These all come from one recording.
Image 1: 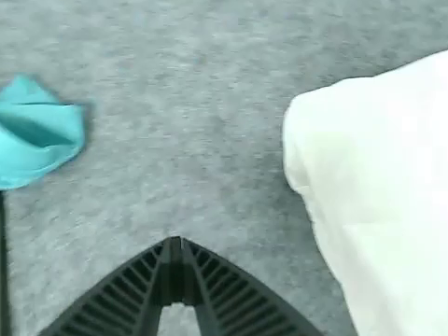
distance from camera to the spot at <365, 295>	0.227 metres
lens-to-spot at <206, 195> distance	0.255 metres
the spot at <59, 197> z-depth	0.266 metres
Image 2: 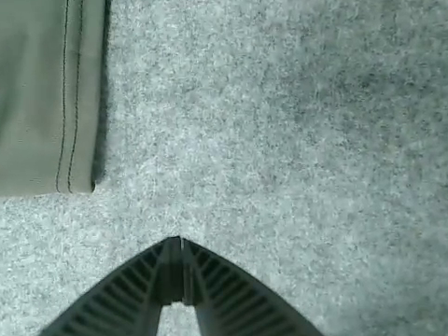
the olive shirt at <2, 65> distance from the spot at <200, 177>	0.120 metres
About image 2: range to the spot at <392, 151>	0.221 metres
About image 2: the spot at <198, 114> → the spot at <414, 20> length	0.116 metres
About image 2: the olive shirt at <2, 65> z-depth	0.221 metres
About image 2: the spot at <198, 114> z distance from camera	0.226 metres
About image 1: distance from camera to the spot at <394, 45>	0.267 metres
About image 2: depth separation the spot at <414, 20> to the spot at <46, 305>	0.037 metres
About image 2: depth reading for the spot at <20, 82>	0.220 metres
